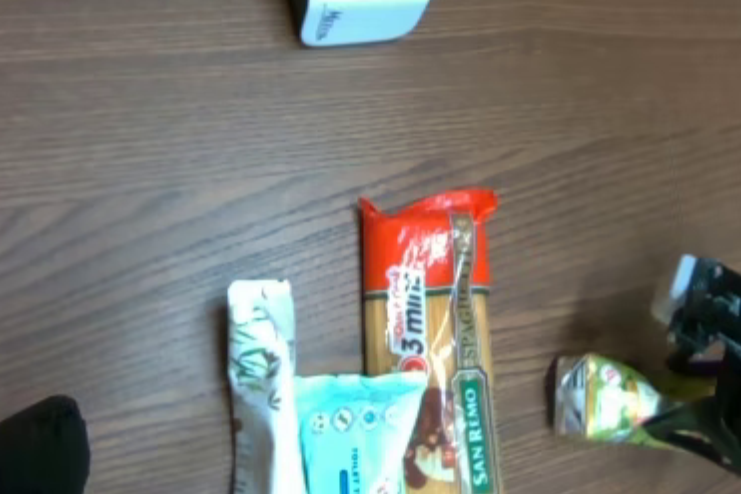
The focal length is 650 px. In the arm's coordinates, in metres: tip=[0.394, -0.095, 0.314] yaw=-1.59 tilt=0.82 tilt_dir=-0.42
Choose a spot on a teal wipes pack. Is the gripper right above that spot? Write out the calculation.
Teal wipes pack: at (358, 411)
Spot straight below the gripper: (199, 396)
Gap right in the image ≈ 0.085 m
Gap up in the image ≈ -0.006 m
Image right, in the arm's axes = (cos(yaw), sin(yaw)) = (cos(-1.59), sin(-1.59)) = (-0.019, -1.000)
Image up, in the arm's axes = (-sin(yaw), cos(yaw)) = (1.000, -0.019)
Move = gap right × image right + gap up × image up = 0.085 × (-0.019, -1.000) + (-0.006) × (1.000, -0.019) = (-0.008, -0.085) m
Goal = tip + move = (0.394, -0.095) + (-0.008, -0.085) = (0.386, -0.180) m
Length of the move = √((-0.008)² + (-0.085)²) = 0.085 m
Lined up (within 0.02 m)? 0.085 ≥ 0.02, so no
